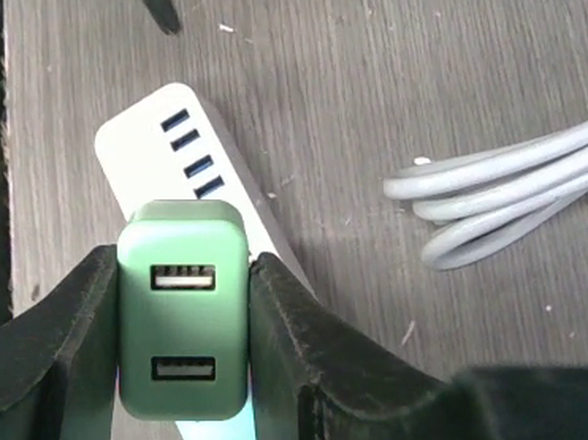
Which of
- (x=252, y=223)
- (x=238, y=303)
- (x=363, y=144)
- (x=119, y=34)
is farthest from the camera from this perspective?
(x=119, y=34)

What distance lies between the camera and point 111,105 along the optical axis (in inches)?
12.17

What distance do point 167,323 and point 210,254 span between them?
0.62 inches

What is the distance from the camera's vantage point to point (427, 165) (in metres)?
0.26

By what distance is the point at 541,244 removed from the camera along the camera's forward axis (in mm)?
270

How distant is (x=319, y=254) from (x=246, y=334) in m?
0.15

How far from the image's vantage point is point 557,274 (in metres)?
0.27

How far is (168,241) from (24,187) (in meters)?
0.21

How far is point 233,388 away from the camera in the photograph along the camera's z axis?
5.25 inches

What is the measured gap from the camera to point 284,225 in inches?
11.37

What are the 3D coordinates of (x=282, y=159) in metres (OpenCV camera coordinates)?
(-0.006, -0.026, 0.291)

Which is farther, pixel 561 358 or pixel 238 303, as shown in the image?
pixel 561 358

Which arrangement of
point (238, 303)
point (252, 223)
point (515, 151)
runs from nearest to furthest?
point (238, 303)
point (515, 151)
point (252, 223)

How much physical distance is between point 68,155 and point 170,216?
0.649 ft

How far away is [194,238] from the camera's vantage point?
0.424 feet

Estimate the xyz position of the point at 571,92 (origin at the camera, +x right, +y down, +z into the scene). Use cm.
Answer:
(10.3, -4.9, 27.2)

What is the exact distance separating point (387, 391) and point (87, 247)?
25.1 centimetres

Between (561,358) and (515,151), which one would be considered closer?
(515,151)

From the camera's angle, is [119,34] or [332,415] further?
[119,34]

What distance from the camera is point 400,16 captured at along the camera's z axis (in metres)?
0.29

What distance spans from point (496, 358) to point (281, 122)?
0.408ft

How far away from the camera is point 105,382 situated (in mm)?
121

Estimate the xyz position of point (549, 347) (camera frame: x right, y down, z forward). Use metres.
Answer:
(0.091, 0.046, 0.266)
